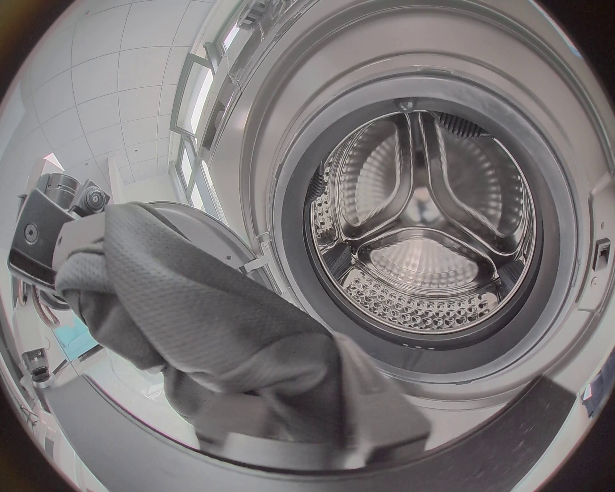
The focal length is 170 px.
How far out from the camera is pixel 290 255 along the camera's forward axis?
0.800ft

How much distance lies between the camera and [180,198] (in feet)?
10.251

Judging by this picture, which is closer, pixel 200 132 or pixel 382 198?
pixel 200 132

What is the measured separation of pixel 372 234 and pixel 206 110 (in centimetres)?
48.0

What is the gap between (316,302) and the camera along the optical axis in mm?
262

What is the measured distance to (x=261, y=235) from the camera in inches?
10.50

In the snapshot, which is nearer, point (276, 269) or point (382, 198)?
point (276, 269)

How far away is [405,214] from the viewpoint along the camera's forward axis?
0.362 metres

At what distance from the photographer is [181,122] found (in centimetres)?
184.7

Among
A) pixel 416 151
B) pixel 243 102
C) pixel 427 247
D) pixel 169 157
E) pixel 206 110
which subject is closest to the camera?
pixel 243 102

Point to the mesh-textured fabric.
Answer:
[211,320]

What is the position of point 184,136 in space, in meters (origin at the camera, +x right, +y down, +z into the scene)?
(-2.069, -1.831, 2.090)

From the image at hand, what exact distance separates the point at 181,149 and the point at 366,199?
4046 millimetres

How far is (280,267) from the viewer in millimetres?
258

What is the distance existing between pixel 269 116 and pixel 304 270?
21.5 cm

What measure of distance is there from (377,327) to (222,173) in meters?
0.378

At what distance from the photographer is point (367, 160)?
39.4 centimetres

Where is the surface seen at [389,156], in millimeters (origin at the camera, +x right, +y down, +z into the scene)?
(197, -213, 349)
